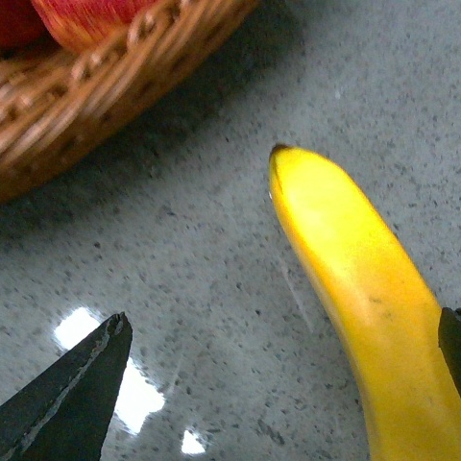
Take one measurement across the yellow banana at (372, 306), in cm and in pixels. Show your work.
Actual size: about 3.4 cm
Endpoints: (332, 322), (425, 286)
Size in the image = sqrt((425 - 332)^2 + (322 - 286)^2) = 100 px
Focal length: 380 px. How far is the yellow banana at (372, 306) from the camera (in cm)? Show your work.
Distance = focal length * actual size / size in the image = 380 * 3.4 / 100 = 12.9 cm
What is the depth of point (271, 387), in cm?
14.7
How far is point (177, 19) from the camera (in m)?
0.122
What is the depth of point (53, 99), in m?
0.110
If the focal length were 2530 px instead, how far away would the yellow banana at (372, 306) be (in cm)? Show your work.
Distance = focal length * actual size / size in the image = 2530 * 3.4 / 100 = 86.0 cm
